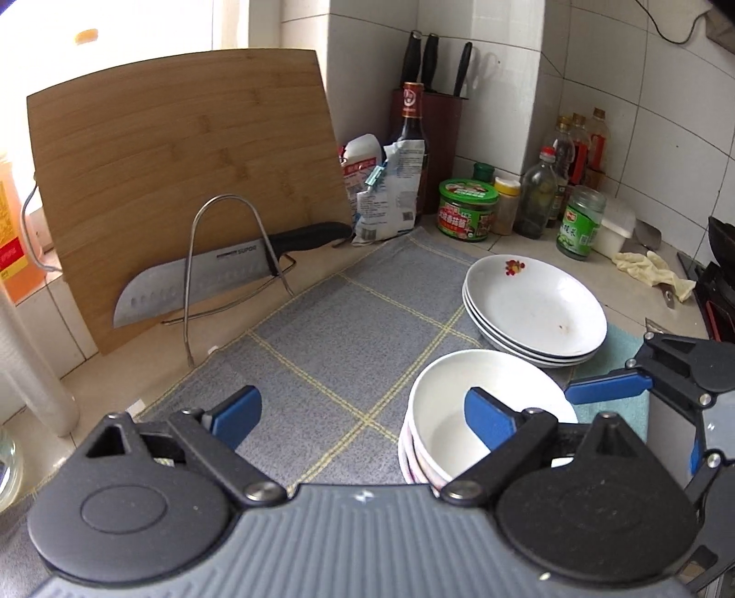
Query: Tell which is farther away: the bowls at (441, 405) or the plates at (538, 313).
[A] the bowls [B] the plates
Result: [B] the plates
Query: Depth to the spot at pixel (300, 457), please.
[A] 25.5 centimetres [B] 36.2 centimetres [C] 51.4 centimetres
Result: [A] 25.5 centimetres
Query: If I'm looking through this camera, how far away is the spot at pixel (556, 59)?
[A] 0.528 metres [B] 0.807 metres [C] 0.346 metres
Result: [A] 0.528 metres
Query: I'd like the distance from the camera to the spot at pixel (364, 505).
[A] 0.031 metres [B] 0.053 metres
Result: [B] 0.053 metres
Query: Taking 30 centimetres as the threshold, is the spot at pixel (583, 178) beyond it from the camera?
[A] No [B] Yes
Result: [B] Yes
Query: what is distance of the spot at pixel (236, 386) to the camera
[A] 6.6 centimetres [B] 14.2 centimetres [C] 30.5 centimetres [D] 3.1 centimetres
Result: [C] 30.5 centimetres
